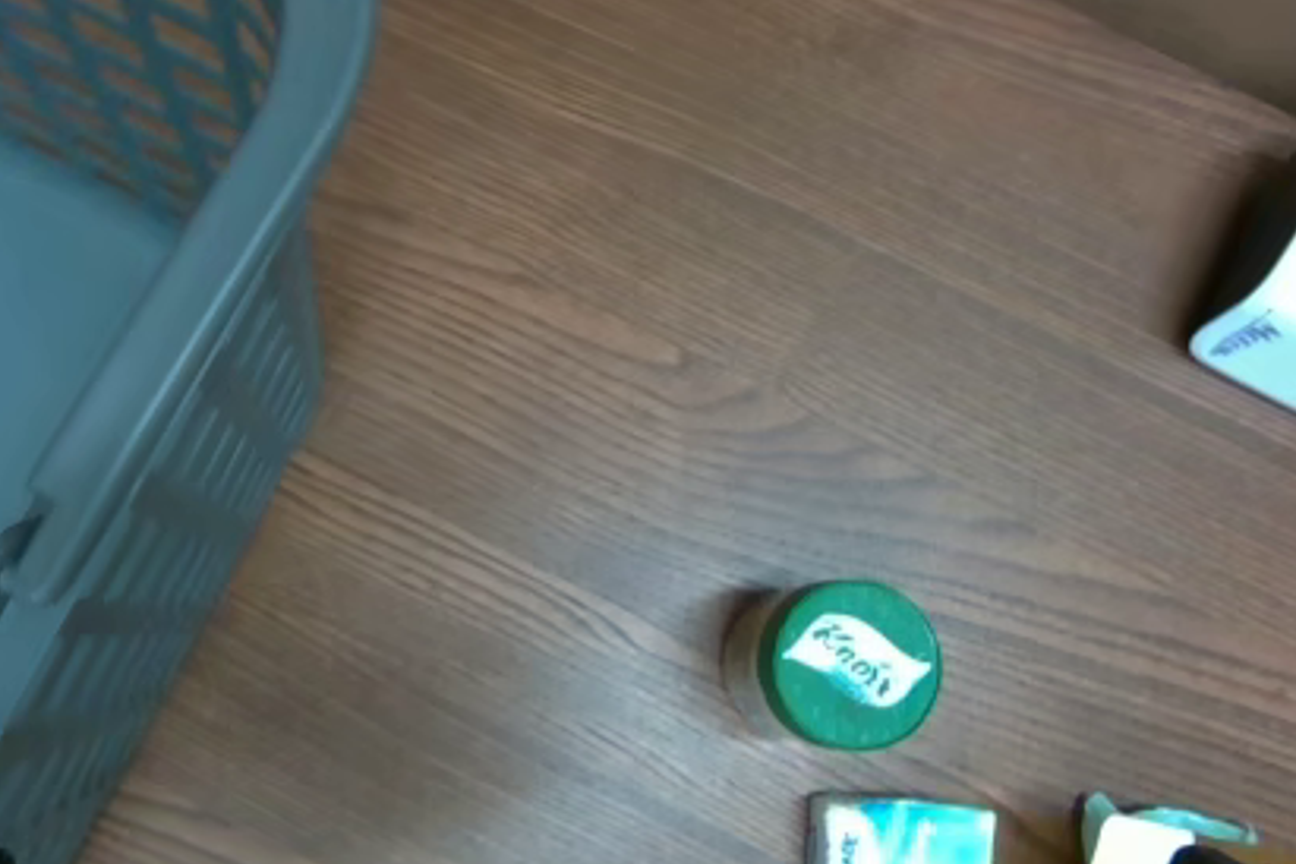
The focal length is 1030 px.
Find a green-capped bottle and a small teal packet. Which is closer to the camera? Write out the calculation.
Green-capped bottle: pixel (830, 651), depth ≈ 38.8 cm
Small teal packet: pixel (900, 856), depth ≈ 43.6 cm
Depths: 38.8 < 43.6
Answer: green-capped bottle
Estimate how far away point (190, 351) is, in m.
0.194
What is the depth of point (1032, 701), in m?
0.475
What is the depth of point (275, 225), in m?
0.198
